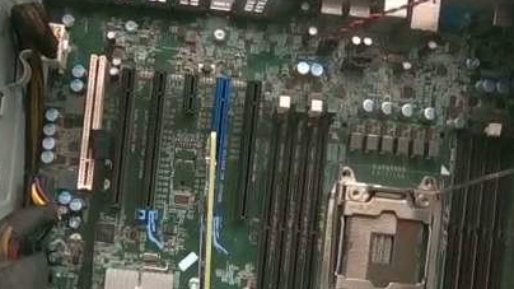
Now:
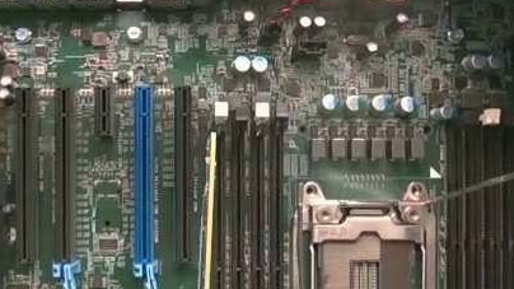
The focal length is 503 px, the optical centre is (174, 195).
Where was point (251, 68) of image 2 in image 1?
[309, 72]
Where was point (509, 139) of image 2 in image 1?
[507, 149]
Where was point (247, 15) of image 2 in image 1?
[311, 30]
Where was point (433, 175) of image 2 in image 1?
[443, 171]
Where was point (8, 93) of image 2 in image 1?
[117, 71]
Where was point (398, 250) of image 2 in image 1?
[410, 227]
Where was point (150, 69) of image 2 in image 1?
[229, 64]
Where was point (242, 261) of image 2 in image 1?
[286, 224]
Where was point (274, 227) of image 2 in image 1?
[314, 199]
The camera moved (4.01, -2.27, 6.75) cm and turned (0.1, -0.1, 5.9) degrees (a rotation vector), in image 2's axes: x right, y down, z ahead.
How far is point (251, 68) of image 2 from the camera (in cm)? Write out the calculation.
In image 1: (309, 72)
Lens distortion: small
Corrected for the turn = (309, 72) rotated by (-0.1, 0.1, -5.9) degrees = (297, 60)
Disparity in x = 297 - 251 = 46 px
Pixels from centre = 297 - 174 = 123 px
Depth = (focal length × move right - pixels from centre × move ahead) / disparity = (503 × 4.01 - 123 × 6.75) / 46 = (2017.03 - 830.25) / 46 = 1186.78 / 46 = 25.8 cm
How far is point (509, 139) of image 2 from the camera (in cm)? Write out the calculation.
In image 1: (507, 149)
Lens distortion: too large to triangulate
Estimated depth ≈ 26.1 cm
